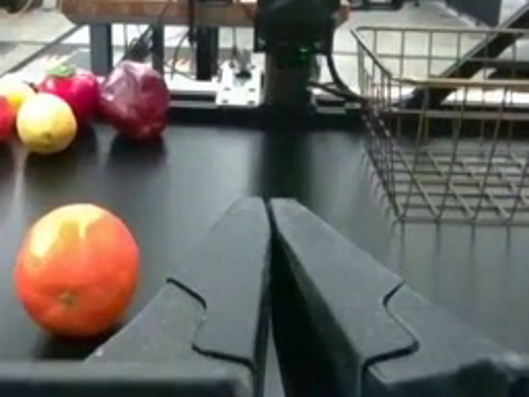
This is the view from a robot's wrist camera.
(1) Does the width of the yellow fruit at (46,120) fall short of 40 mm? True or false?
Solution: false
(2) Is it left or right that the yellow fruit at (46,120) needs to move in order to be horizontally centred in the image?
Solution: right
